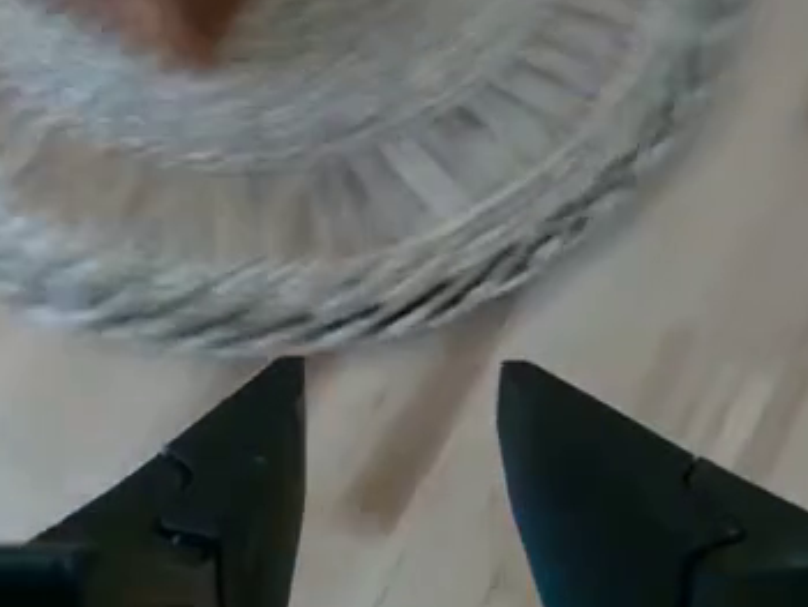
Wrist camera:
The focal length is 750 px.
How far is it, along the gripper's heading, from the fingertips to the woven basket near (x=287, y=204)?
About 6.4 inches.
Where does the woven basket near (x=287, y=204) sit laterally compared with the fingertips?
Left 1.3 inches.
